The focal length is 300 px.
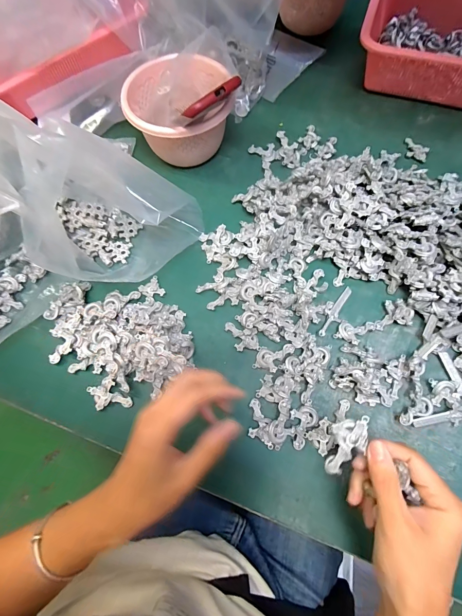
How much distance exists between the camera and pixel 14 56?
430 millimetres

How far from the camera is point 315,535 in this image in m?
0.29

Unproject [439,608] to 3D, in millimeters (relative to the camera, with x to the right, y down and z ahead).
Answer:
(134, 193, 194)

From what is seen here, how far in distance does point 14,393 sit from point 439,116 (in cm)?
75.6

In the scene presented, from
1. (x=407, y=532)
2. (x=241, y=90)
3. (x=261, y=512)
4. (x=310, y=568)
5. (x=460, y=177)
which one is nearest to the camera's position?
(x=407, y=532)

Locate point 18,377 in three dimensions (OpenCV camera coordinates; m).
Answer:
(-0.277, 0.091, 0.395)

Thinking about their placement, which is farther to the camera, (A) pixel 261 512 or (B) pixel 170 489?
(A) pixel 261 512

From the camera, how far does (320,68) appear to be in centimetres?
53.2

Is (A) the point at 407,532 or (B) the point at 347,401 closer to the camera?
(A) the point at 407,532

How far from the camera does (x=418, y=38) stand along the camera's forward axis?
52.8 centimetres

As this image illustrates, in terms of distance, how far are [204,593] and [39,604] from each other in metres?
0.15

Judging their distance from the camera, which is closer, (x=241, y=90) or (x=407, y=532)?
(x=407, y=532)

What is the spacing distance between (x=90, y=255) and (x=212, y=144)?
0.24 metres

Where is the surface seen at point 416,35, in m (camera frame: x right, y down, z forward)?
(0.325, -0.478, 0.529)

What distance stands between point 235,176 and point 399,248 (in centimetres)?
25.8

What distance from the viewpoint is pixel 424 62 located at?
1.670ft

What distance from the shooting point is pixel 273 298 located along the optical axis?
366 mm

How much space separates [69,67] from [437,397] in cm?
66.7

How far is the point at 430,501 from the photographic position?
0.686ft

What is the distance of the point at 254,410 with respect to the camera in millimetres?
335

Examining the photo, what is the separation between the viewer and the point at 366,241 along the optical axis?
37.6 cm

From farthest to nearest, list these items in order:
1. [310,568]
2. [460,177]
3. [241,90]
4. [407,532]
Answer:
1. [241,90]
2. [460,177]
3. [310,568]
4. [407,532]

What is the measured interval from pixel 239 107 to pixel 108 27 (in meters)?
0.22
